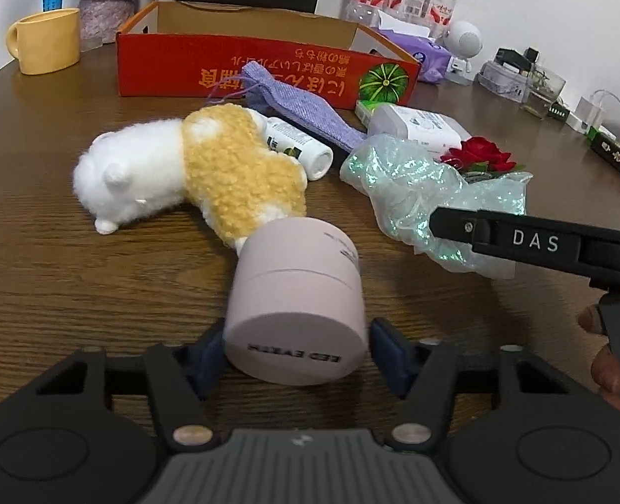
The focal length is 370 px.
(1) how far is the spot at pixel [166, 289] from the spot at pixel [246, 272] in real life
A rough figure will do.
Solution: 63 mm.
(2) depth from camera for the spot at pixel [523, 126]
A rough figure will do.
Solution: 556 mm.
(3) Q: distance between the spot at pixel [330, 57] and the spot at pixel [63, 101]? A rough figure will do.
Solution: 284 mm.
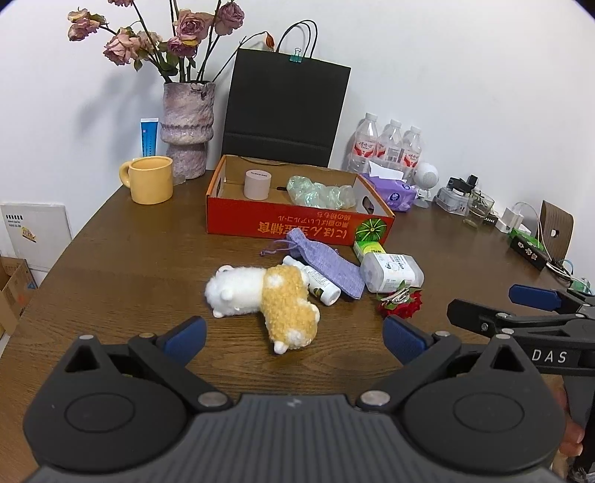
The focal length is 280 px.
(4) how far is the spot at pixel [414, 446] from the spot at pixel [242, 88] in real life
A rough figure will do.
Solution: 621 mm.
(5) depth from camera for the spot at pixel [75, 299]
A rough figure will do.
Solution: 274 mm.
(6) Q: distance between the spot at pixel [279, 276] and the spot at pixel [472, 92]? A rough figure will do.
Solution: 846 mm.
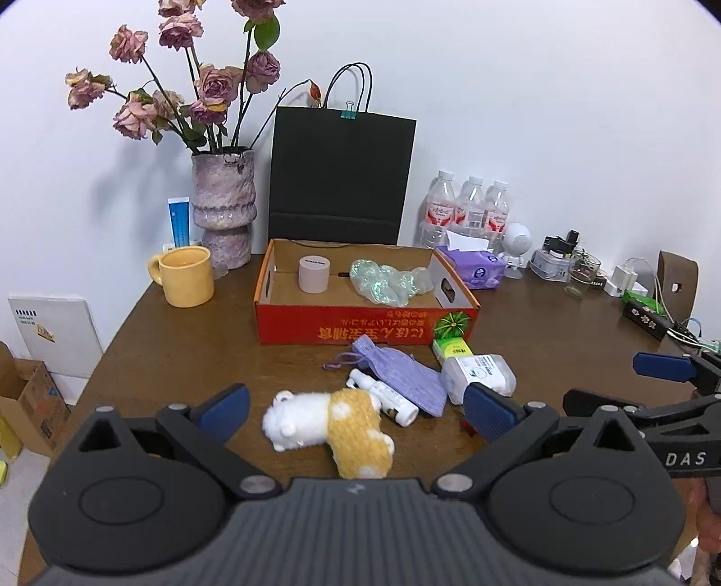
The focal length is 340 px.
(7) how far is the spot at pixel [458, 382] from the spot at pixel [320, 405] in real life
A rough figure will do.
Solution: 175 mm.
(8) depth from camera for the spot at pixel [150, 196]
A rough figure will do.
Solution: 640 mm.
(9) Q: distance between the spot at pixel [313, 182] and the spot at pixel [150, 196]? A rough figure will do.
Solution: 401 mm.
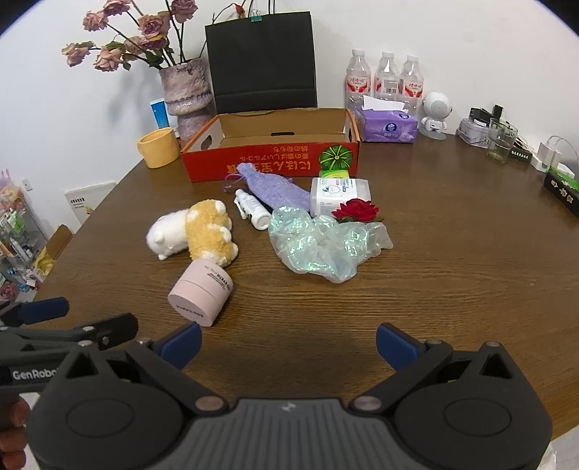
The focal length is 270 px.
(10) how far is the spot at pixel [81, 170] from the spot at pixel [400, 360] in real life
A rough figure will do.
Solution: 1316 mm.
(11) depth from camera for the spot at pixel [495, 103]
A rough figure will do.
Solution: 524 mm.
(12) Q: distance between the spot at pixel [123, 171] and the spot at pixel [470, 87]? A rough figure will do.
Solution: 1242 mm.
